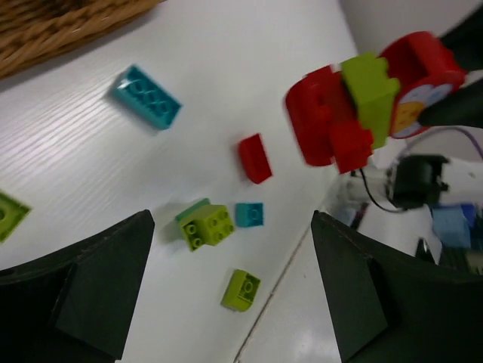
1. Would a finger opening of 7 cm be wide enough for the red brick at (x=256, y=158)?
yes
2. Getting the red brick at (x=256, y=158) to the long cyan brick at (x=145, y=95) means moving it which way on screen, right or left?
left
3. Robot gripper fingers open to 2.1 cm: is the long cyan brick at (x=145, y=95) too wide to fit between them?
yes
4. In the photo, does the long cyan brick at (x=145, y=95) lie right or left of the small cyan brick at (x=249, y=215)?
left
